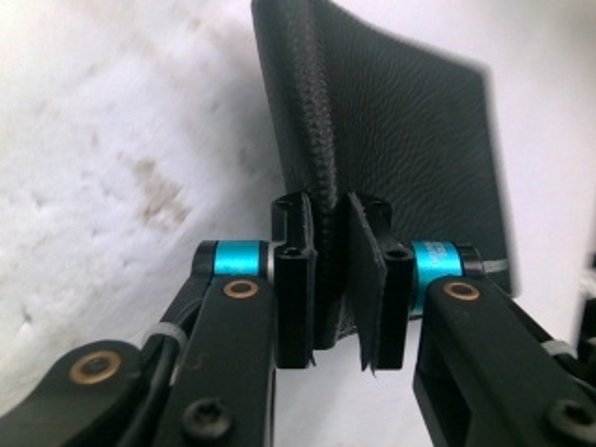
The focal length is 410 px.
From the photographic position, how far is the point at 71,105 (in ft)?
0.347

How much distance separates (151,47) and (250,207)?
0.185ft

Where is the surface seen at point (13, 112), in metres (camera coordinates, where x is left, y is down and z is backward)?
(0.071, -0.028, -0.099)

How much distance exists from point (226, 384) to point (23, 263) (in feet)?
0.222

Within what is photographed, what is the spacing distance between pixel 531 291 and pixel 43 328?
175 mm

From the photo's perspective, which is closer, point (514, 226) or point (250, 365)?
point (250, 365)

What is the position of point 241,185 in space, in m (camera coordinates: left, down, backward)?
(0.017, -0.012, -0.122)

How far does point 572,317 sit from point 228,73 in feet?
0.581

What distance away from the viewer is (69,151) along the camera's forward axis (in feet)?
0.336

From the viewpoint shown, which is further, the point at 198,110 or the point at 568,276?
the point at 568,276

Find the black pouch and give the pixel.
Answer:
[401, 140]

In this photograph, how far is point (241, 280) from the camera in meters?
0.076

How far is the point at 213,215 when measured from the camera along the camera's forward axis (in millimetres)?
116

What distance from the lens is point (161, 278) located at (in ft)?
0.344

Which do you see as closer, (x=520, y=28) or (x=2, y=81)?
(x=2, y=81)

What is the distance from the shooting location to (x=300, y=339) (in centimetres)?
8.3

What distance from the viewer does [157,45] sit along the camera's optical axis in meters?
0.121

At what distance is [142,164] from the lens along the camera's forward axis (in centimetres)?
11.0
